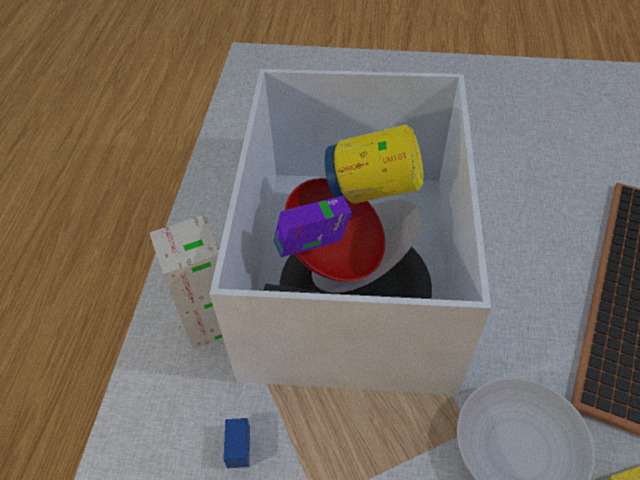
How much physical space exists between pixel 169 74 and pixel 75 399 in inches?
55.61

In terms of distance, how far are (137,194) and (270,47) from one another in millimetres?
956

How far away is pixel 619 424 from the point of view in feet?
2.494

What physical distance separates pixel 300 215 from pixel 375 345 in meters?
0.180

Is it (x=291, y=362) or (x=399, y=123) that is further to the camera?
(x=399, y=123)

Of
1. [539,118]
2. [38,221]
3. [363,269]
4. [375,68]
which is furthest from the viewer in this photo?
[38,221]

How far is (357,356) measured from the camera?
2.417 feet

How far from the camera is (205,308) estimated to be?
79.3cm

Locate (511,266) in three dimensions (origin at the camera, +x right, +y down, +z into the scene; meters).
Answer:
(0.297, 0.041, 0.930)

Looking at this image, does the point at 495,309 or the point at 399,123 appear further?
the point at 399,123

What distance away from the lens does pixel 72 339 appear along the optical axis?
1.718 meters

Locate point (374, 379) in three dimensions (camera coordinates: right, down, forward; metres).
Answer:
(0.071, 0.182, 0.784)

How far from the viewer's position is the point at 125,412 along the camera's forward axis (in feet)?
2.622

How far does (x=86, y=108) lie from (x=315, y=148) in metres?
1.669

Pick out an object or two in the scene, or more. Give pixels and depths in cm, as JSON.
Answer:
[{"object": "bowl", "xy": [523, 433], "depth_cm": 76.4}, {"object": "box", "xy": [311, 226], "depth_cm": 73.4}]

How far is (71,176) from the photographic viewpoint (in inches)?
83.67

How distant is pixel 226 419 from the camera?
75.5 centimetres

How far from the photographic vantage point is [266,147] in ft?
3.085
